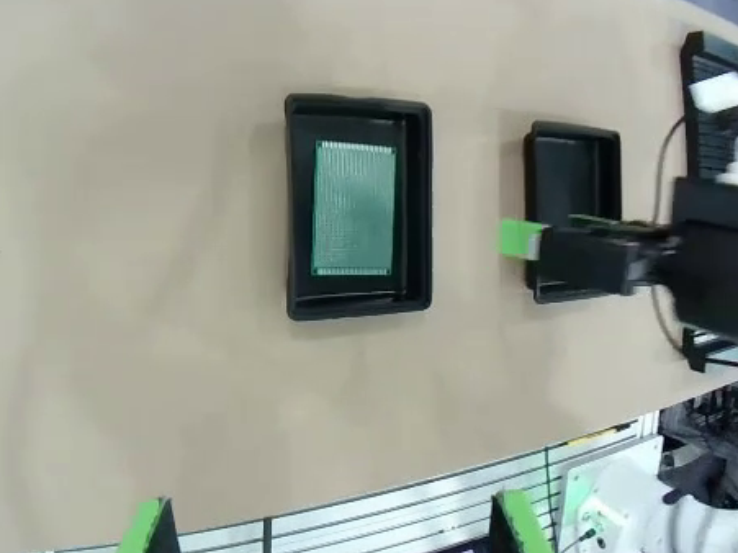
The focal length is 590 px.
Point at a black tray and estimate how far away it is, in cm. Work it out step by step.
Pixel: (391, 233)
Edges: (358, 98), (358, 314)
Size in pixels = 314 - 98 = 216 px
True size ≈ 18.8 cm
Depth = focal length * true size / size in pixels = 590 * 18.8 / 216 = 51.4 cm
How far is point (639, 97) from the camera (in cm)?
63.7
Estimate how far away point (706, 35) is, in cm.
61.2
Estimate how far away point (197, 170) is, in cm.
46.9
